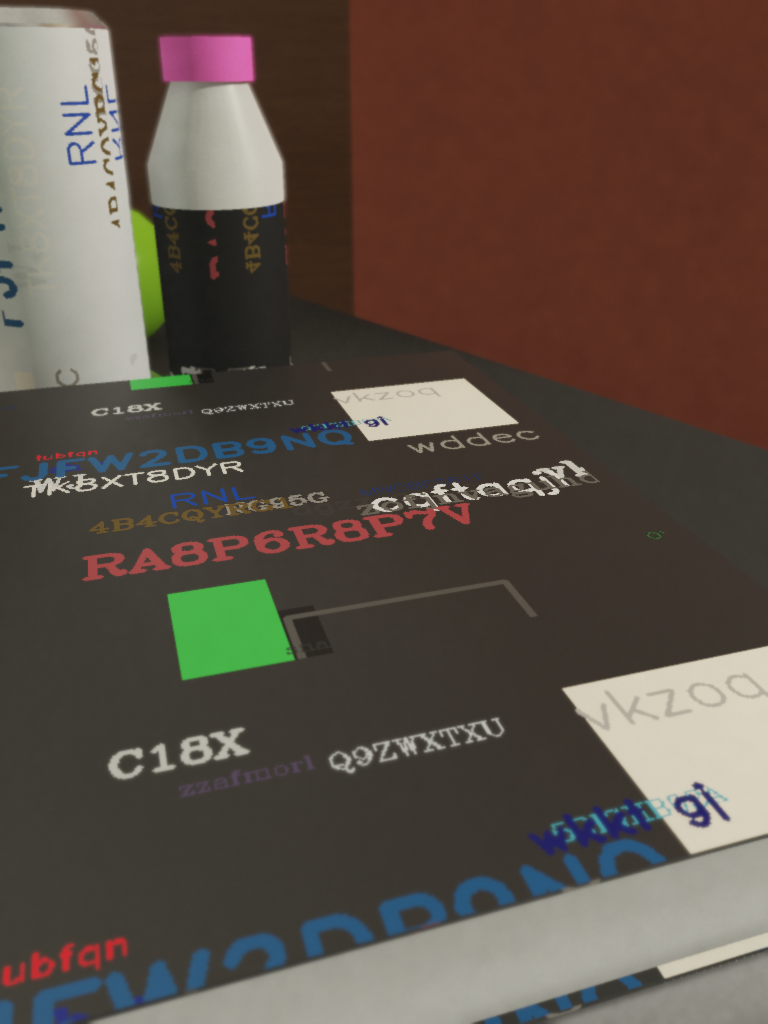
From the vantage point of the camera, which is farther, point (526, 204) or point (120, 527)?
point (526, 204)

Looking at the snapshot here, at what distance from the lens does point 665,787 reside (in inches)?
5.11

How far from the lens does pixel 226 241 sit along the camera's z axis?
305 mm

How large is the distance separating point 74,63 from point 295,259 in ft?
10.115

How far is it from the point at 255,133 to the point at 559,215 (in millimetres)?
298

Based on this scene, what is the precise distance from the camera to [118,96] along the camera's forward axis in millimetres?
2820

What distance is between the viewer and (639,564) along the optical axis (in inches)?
7.37

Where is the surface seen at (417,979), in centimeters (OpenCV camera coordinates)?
(0.4, 6.1, 11.6)

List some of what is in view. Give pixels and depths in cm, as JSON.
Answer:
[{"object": "bottle", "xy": [218, 213], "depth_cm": 30.0}]

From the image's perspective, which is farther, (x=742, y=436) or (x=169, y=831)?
(x=742, y=436)

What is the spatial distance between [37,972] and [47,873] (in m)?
0.015

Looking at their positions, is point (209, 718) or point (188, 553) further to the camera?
point (188, 553)

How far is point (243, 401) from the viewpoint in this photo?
27.8 centimetres

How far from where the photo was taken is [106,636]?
164 millimetres

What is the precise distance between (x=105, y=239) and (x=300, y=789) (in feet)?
0.720

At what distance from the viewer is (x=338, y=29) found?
2.968 metres

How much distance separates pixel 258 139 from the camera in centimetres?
30.2

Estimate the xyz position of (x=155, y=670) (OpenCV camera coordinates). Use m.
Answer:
(-0.039, 0.027, 0.155)
